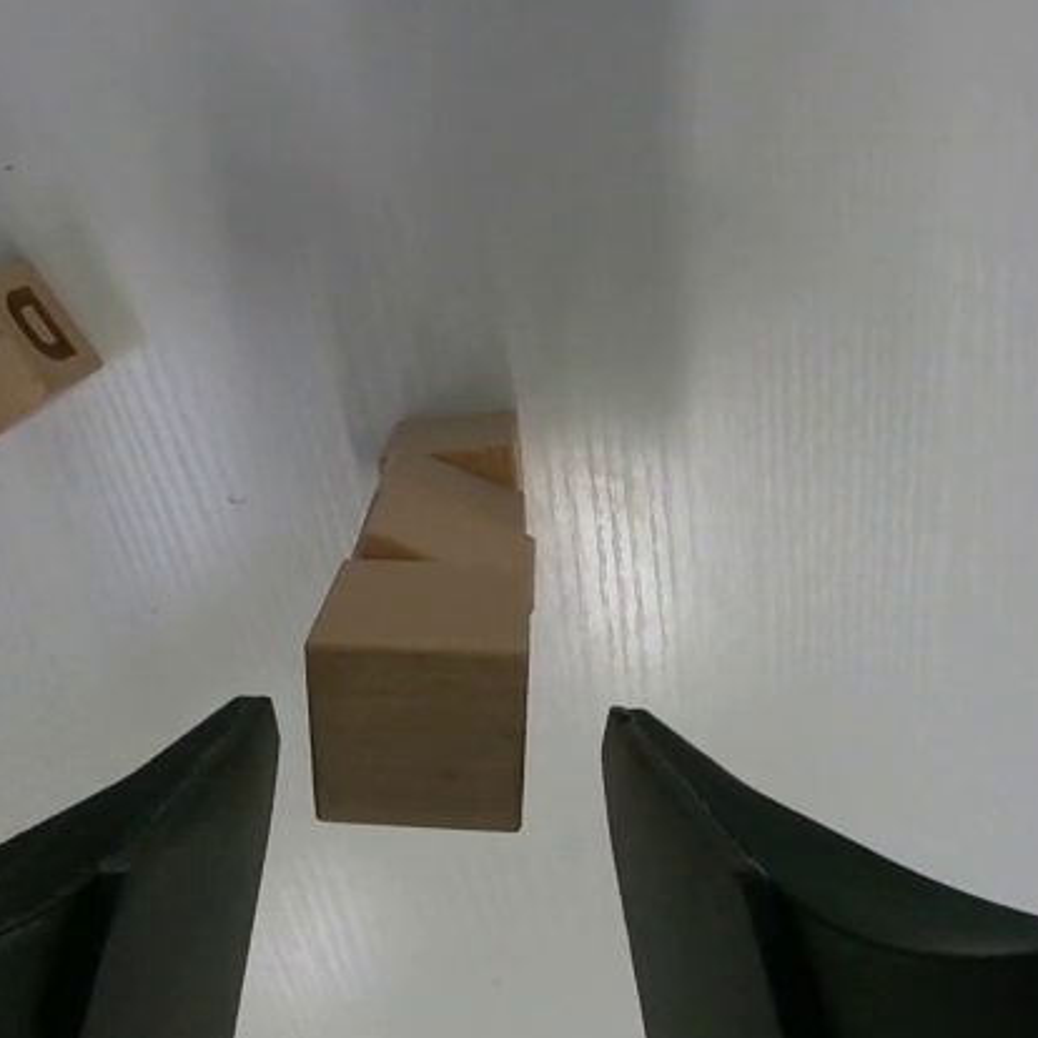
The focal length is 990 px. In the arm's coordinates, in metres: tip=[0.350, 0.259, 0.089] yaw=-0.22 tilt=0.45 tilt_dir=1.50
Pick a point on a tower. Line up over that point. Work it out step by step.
Tower: at (422, 688)
Spot straight below the gripper: (431, 729)
Offset right in the picture ≈ 0.000 m
Offset up in the picture ≈ 0.014 m
Picture right, in the arm's axes = (cos(yaw), sin(yaw)) = (cos(-0.22), sin(-0.22)) = (0.976, -0.218)
Picture up, in the arm's axes = (-sin(yaw), cos(yaw)) = (0.218, 0.976)
Move = offset right · picture right + offset up · picture up = 0.000 · (0.976, -0.218) + 0.014 · (0.218, 0.976) = (0.003, 0.014) m
New position = tip + move = (0.350, 0.259) + (0.003, 0.014) = (0.353, 0.273) m
Length of the move = √(0.003² + 0.014²) = 0.014 m
Lined up already (within 0.02 m)? 0.014 < 0.02, so yes
